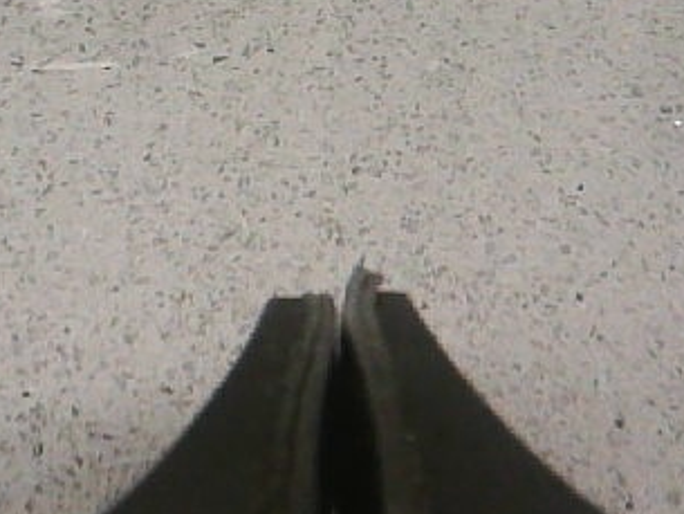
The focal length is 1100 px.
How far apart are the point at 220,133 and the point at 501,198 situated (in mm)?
78

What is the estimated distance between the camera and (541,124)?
307 mm

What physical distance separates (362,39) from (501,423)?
235mm

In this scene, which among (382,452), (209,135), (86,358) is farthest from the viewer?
(209,135)

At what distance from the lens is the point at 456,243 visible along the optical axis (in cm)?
29.1

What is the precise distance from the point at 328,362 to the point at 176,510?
0.113 feet

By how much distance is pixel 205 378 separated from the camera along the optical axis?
273 mm

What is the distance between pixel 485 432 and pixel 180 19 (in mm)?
245

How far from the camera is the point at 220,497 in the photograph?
81 millimetres

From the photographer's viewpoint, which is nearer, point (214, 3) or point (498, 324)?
point (498, 324)

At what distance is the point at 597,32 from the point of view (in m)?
0.320

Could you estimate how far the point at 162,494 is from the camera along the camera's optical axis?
0.269 ft

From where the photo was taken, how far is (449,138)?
0.303 metres

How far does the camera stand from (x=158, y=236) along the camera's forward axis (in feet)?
0.940

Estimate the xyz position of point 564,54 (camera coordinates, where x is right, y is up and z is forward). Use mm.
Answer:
(65, 59, 317)

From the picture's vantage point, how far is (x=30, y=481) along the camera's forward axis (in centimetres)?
26.1

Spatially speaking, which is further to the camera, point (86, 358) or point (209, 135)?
point (209, 135)

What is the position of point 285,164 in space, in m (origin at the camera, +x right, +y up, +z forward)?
(-0.015, 0.025, 0.297)

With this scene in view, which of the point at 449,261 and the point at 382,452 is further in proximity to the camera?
the point at 449,261

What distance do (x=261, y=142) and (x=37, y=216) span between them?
0.062 meters

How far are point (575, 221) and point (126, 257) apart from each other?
0.118 metres

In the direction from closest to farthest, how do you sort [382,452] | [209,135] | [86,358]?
[382,452], [86,358], [209,135]

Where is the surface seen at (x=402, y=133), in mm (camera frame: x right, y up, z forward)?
(17, 34, 303)
